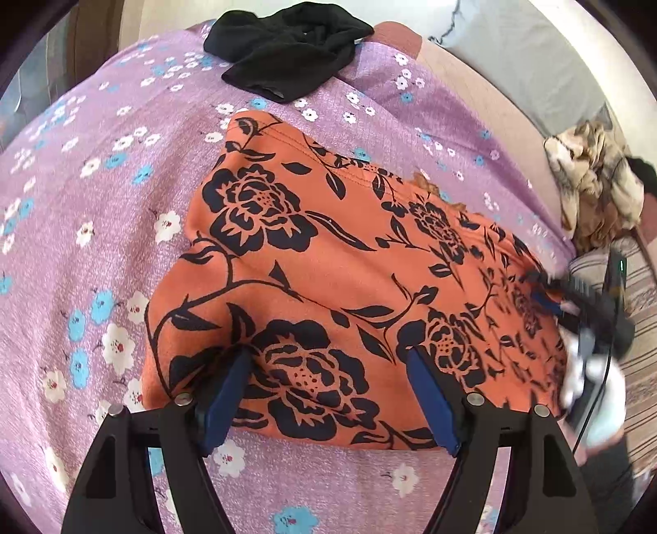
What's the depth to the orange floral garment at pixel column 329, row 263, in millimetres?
Around 143 mm.
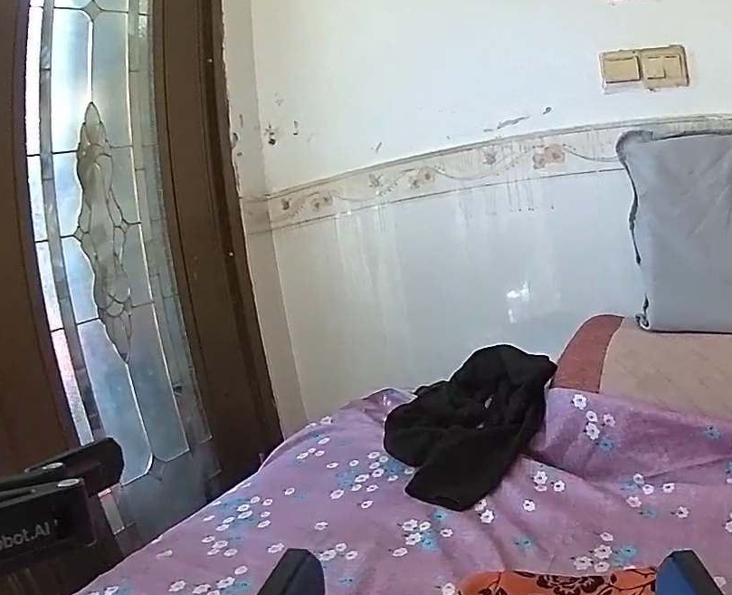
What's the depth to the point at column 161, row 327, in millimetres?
Around 1292 mm.
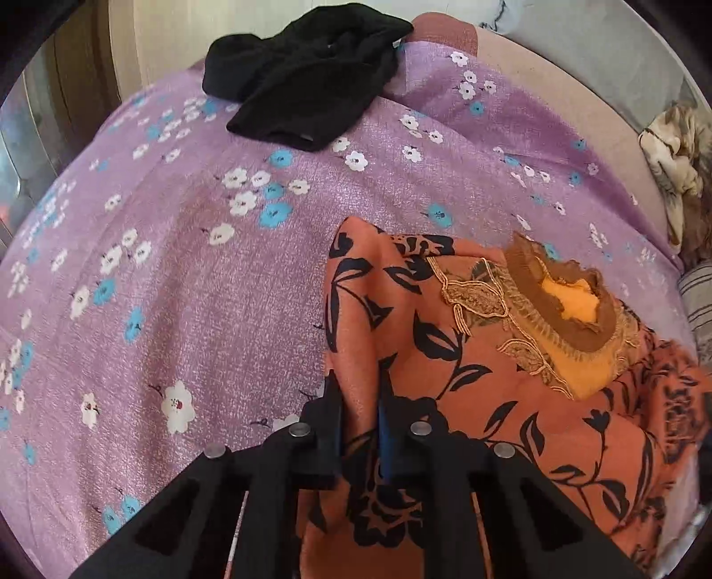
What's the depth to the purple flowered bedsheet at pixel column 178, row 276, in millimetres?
Around 151 mm.
